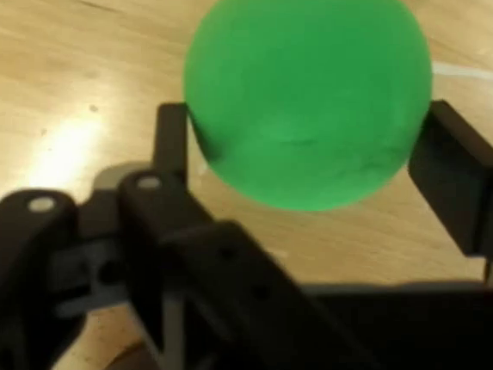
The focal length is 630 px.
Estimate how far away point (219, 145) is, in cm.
15.0
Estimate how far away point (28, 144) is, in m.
0.217
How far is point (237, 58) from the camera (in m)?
0.143
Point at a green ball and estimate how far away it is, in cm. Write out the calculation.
Pixel: (309, 72)
Edges: (184, 87), (431, 87)
Apparent span = 431 - 184 = 247 px
True span ≈ 5.8 cm
Distance from the camera = focal length × true span / apparent span = 630 × 5.8 / 247 = 14.8 cm
